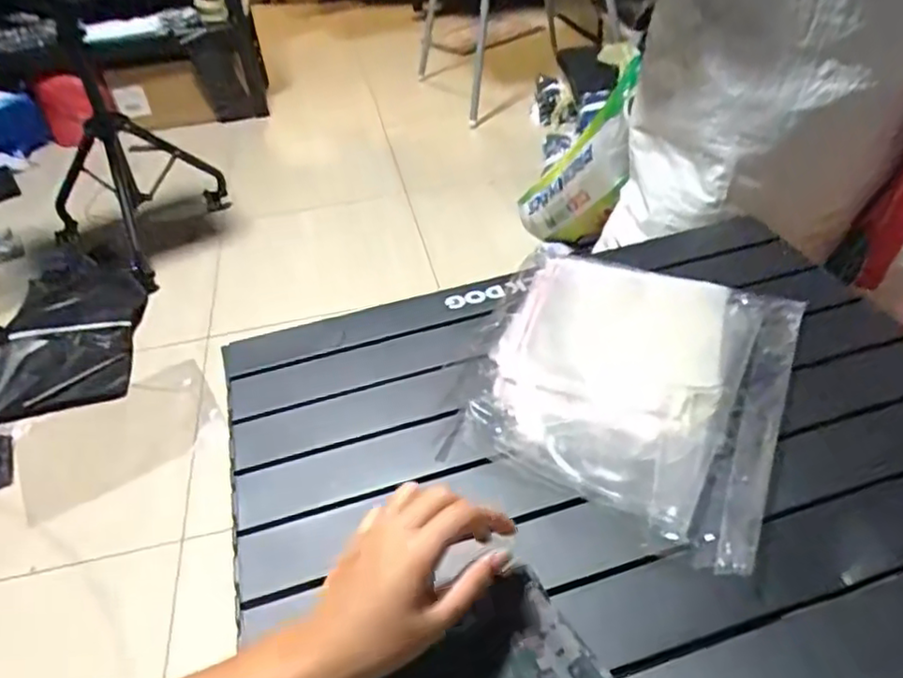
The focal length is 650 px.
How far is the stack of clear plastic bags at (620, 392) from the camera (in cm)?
55.1
